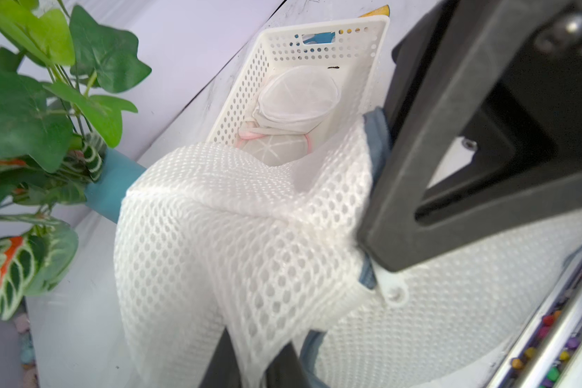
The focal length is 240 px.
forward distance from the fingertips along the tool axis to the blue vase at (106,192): 192 mm.
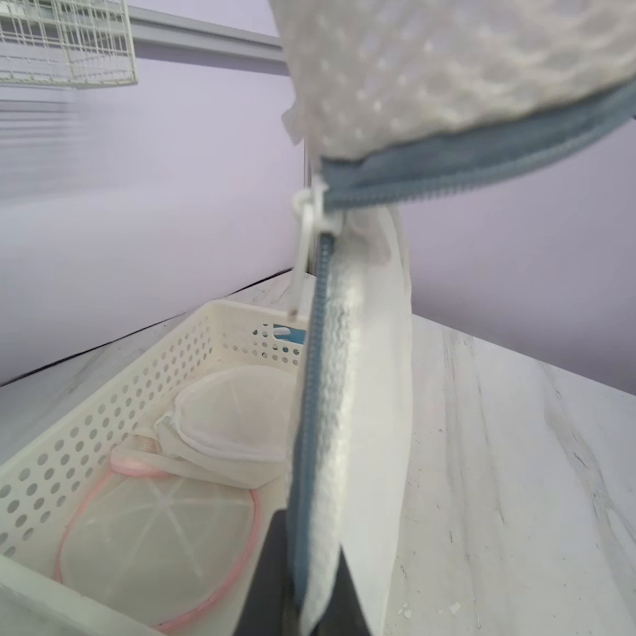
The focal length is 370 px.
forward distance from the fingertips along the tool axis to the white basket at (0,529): 112 mm.
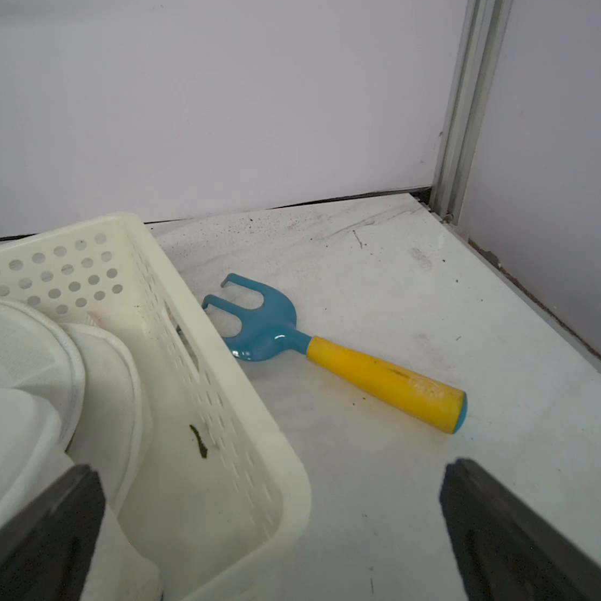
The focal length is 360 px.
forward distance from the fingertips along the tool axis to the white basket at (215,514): 54 mm.
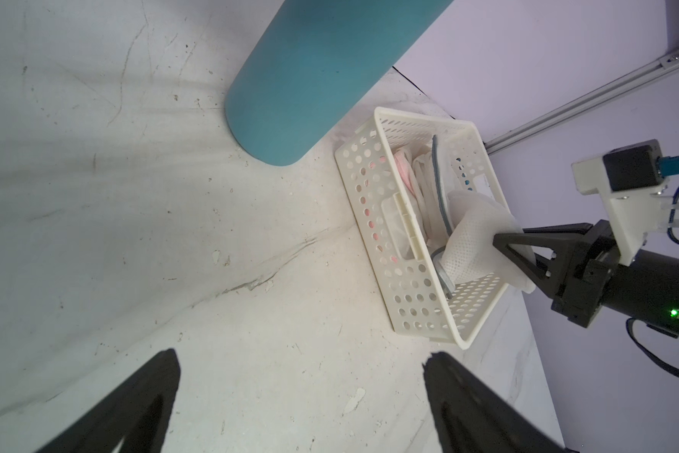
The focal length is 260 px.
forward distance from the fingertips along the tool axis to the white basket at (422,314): 145 mm.
